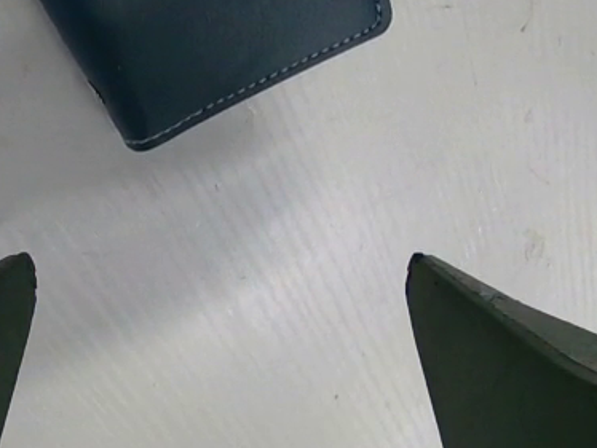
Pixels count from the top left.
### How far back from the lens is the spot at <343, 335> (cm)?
Roughly 22.9 cm.

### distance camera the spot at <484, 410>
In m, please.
0.112 m, roughly.

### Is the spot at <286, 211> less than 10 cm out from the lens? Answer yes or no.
no

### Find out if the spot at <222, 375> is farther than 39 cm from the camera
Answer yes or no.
no

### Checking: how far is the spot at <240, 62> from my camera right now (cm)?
Its depth is about 14.8 cm.

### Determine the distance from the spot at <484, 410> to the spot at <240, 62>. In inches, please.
Approximately 3.6 in.

